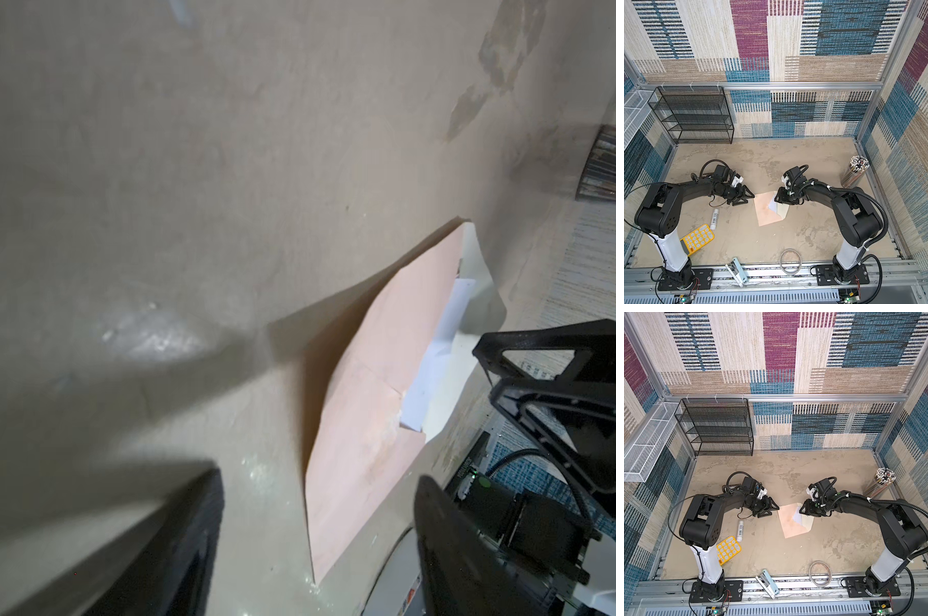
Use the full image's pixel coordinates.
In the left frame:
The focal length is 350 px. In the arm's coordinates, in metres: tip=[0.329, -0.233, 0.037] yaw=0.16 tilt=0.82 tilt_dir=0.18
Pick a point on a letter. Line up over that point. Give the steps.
Letter: pixel (429, 367)
Where the gripper would land: (260, 449)
Error right in the image ≈ 0.121 m
Error up in the image ≈ -0.035 m (measured parallel to the ground, though from here the point appears above the landing spot)
Image right, in the arm's axes = (cos(yaw), sin(yaw)) = (cos(0.16), sin(0.16)) = (0.987, 0.159)
Image up, in the arm's axes = (-sin(yaw), cos(yaw)) = (-0.159, 0.987)
Move = error right × image right + error up × image up = 0.121 × (0.987, 0.159) + (-0.035) × (-0.159, 0.987) = (0.125, -0.015) m
Target = tip + move = (0.329, -0.233) + (0.125, -0.015) = (0.454, -0.248) m
Distance to move = √(0.125² + (-0.015)²) = 0.126 m
Lined up before moving (within 0.02 m)? 0.126 ≥ 0.02, so no
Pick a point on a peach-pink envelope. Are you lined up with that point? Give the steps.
Peach-pink envelope: pixel (375, 405)
Where the gripper would land: (260, 449)
Error right in the image ≈ 0.064 m
Error up in the image ≈ -0.024 m (measured parallel to the ground, though from here the point appears above the landing spot)
Image right, in the arm's axes = (cos(yaw), sin(yaw)) = (cos(0.16), sin(0.16)) = (0.987, 0.159)
Image up, in the arm's axes = (-sin(yaw), cos(yaw)) = (-0.159, 0.987)
Move = error right × image right + error up × image up = 0.064 × (0.987, 0.159) + (-0.024) × (-0.159, 0.987) = (0.067, -0.014) m
Target = tip + move = (0.329, -0.233) + (0.067, -0.014) = (0.396, -0.247) m
Distance to move = √(0.067² + (-0.014)²) = 0.068 m
Lined up (within 0.02 m)? 0.068 ≥ 0.02, so no
